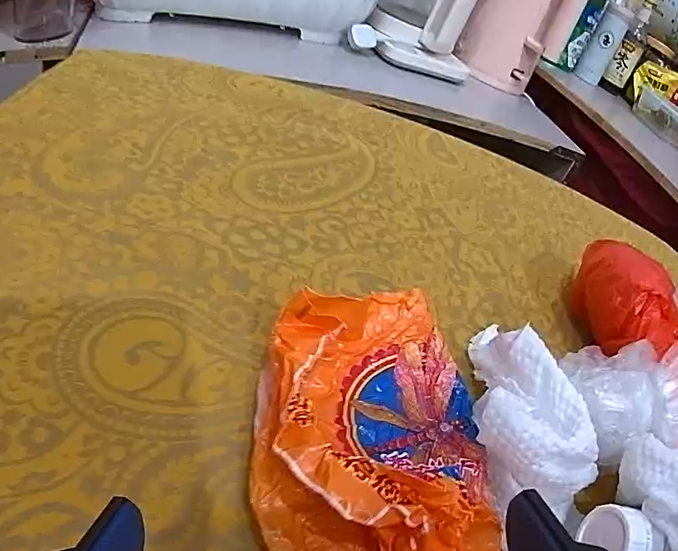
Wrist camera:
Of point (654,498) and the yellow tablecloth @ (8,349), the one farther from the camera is the yellow tablecloth @ (8,349).
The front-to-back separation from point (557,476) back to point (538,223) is 219 mm.
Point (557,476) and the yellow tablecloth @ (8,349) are 218 mm apart.
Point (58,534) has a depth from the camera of 128 mm.
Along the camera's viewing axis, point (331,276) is 255 mm out.
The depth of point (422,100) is 589 mm.
